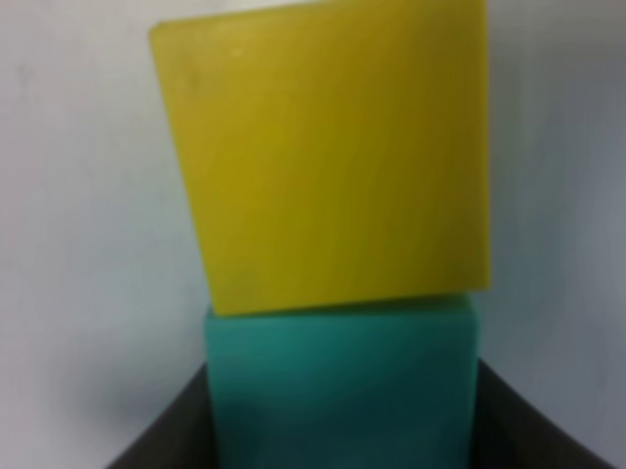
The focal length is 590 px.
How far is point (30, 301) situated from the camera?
0.424 feet

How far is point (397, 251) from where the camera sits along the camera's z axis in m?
0.085

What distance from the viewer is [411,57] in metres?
0.074

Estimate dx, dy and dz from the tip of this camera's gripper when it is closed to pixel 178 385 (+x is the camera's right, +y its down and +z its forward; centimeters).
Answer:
(-3.5, 0.4, 1.8)

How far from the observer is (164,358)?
5.31 inches

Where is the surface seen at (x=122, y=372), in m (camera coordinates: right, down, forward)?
(-0.043, 0.031, 0.136)

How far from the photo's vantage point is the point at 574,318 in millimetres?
132

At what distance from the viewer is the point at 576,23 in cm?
10.9

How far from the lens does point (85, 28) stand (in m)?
0.108

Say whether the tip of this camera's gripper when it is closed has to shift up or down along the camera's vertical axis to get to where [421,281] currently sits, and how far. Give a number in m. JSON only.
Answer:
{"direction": "up", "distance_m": 0.024}

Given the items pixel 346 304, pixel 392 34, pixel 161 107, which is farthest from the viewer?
pixel 161 107

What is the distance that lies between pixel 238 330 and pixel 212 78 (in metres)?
0.039

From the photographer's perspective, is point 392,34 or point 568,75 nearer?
point 392,34

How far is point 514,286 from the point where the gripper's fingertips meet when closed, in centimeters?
4.5

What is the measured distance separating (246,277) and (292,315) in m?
0.010

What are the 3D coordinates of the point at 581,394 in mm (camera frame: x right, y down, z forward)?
(64, 37, 140)

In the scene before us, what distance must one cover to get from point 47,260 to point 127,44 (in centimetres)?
4.9

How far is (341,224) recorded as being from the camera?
3.31 inches

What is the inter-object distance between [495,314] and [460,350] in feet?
0.138

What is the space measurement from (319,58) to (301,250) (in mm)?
27

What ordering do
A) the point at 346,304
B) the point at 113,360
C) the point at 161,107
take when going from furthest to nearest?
the point at 113,360 > the point at 161,107 > the point at 346,304

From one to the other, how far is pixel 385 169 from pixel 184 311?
0.067m

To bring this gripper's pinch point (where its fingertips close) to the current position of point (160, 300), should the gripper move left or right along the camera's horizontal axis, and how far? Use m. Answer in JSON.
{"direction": "left", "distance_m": 0.037}

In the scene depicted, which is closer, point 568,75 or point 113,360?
point 568,75

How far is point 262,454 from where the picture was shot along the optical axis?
10.0 centimetres

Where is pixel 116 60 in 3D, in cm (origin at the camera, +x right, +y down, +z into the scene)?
(-3.6, -3.3, 11.0)
